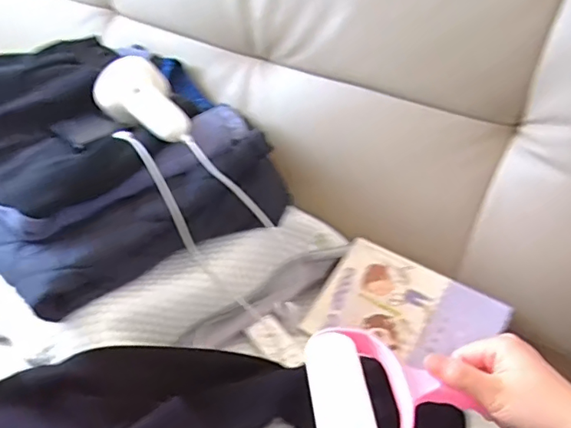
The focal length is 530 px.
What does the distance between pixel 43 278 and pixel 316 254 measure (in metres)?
0.332

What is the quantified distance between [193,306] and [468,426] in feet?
1.002

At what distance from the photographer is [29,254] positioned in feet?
1.719

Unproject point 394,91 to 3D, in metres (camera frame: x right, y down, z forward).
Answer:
(0.135, -0.152, 0.659)

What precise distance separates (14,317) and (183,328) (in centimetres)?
19.5

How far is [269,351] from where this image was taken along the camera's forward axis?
58.6cm

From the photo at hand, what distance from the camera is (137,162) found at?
55.6cm

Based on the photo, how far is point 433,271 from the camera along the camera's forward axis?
0.637 meters

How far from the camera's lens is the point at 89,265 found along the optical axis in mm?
512

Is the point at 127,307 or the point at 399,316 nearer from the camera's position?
the point at 127,307

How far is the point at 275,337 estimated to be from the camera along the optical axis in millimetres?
595

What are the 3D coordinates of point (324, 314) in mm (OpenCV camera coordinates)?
(47, 122, 644)

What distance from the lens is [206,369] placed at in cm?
52.8

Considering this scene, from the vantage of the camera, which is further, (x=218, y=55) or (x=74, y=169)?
(x=218, y=55)

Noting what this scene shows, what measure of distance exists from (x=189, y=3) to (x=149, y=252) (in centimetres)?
48.0

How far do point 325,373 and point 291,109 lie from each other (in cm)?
40.0

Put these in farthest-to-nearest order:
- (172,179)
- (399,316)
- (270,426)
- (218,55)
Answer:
(218,55), (399,316), (172,179), (270,426)

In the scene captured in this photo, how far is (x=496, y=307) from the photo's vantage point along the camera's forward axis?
1.927 ft

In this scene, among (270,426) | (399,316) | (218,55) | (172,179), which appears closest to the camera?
(270,426)

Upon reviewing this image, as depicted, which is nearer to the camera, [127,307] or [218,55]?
[127,307]

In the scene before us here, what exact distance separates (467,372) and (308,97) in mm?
420

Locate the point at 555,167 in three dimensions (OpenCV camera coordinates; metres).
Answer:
(0.274, -0.047, 0.540)

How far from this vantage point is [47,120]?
2.282 feet
